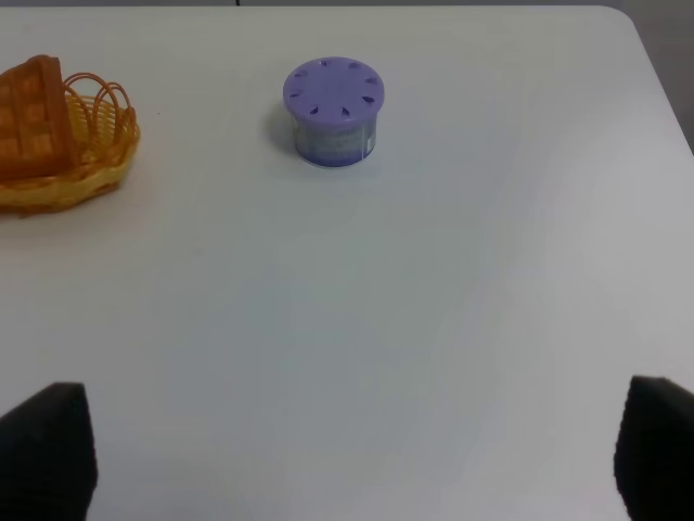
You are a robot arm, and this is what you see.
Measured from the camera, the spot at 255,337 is 16.6 in away.
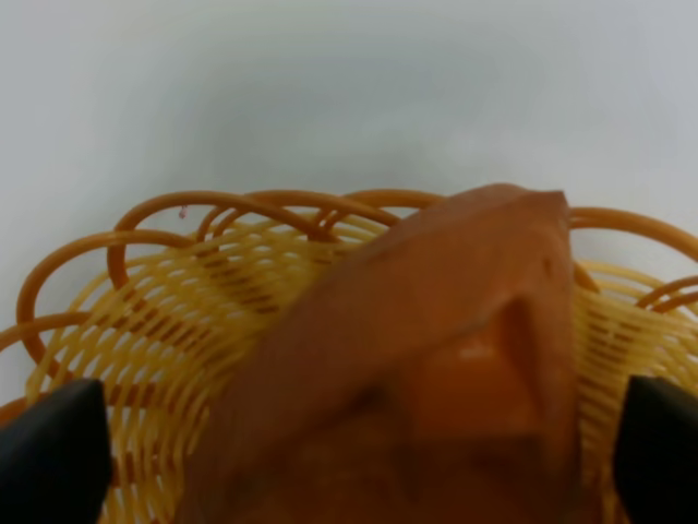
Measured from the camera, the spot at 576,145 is 6.8 in away.
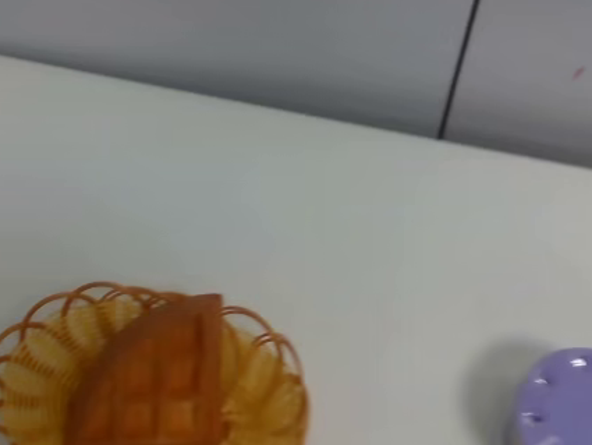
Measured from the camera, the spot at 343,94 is 23.7 in away.
